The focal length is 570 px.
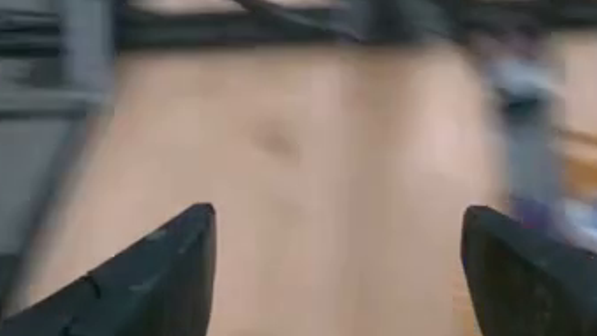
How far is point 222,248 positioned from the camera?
512 mm

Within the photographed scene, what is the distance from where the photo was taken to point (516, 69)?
1.001 feet

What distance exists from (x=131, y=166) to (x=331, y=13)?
343 mm

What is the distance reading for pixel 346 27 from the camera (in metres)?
0.73

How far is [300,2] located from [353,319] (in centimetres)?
48.4

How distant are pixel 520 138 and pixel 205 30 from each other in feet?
1.74

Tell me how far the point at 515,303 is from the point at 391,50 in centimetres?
66.4

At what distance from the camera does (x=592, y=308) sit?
0.228 ft

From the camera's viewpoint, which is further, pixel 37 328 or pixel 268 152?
pixel 268 152

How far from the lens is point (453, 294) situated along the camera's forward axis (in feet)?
1.53

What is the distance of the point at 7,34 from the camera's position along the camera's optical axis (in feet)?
2.55

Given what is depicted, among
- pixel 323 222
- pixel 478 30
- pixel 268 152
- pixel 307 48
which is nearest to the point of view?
pixel 478 30

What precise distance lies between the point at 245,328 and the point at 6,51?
552 mm

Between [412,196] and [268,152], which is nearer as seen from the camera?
[412,196]

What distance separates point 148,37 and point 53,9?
0.18 metres

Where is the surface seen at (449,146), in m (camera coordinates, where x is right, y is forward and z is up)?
(0.155, 0.590, 0.022)

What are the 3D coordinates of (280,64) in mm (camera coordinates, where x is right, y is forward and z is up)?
(-23, 717, 131)

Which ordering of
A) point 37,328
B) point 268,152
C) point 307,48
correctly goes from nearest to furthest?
point 37,328
point 268,152
point 307,48

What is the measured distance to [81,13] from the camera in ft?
2.25

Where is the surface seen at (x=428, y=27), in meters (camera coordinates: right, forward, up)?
(0.165, 0.726, 0.180)

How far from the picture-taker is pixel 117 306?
0.221ft

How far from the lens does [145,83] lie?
0.70m
